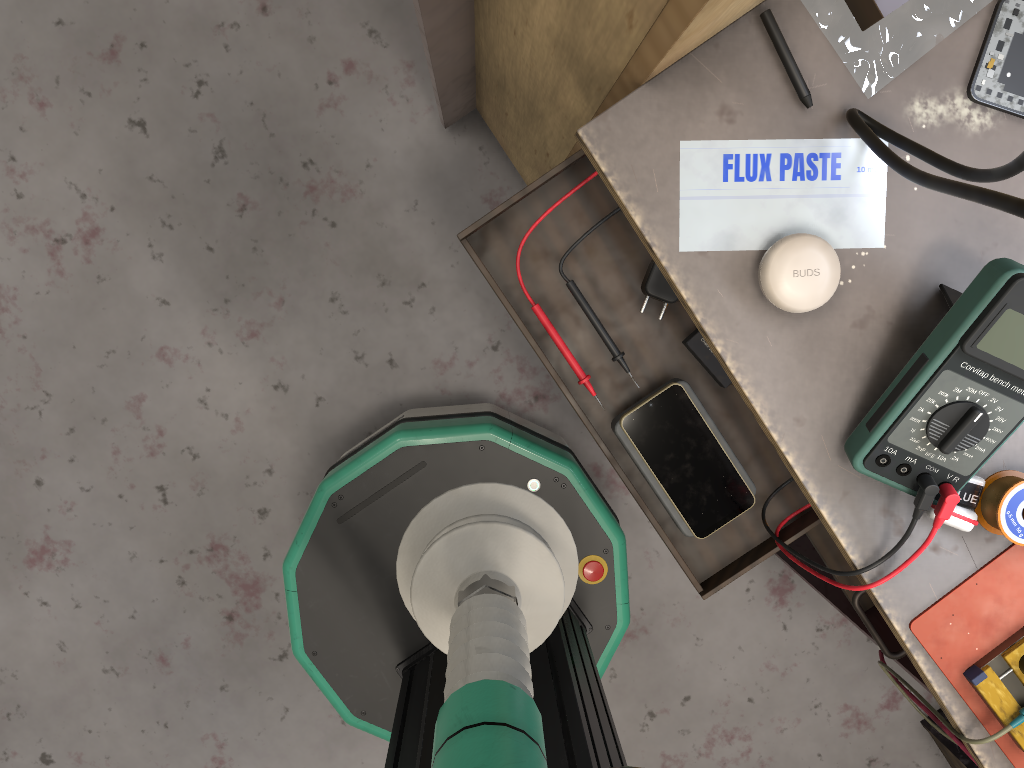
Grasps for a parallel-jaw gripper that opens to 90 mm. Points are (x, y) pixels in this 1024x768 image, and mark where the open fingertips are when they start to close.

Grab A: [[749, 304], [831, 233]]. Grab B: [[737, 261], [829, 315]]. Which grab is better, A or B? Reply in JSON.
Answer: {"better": "B", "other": "blocked"}

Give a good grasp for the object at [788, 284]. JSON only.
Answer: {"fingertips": [[764, 220], [819, 326]]}

